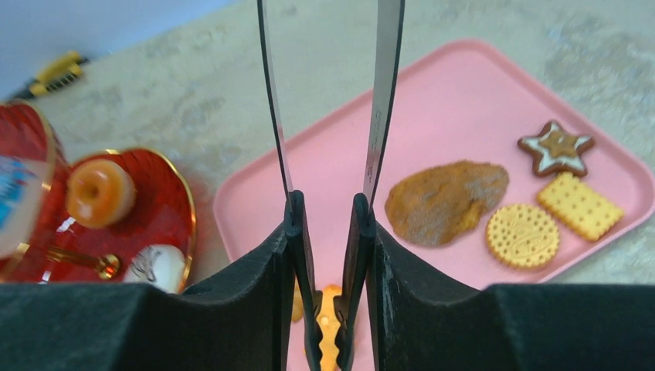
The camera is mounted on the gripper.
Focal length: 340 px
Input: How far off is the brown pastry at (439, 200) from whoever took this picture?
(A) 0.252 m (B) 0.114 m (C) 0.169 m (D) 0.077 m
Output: A
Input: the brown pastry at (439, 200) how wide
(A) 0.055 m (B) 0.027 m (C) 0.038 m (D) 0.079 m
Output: A
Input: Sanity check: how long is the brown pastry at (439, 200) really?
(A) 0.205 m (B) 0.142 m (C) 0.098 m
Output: C
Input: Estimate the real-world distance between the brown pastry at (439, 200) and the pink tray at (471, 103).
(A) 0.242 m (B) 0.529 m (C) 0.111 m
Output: C
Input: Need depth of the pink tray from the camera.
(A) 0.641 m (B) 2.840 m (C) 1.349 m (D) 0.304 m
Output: D
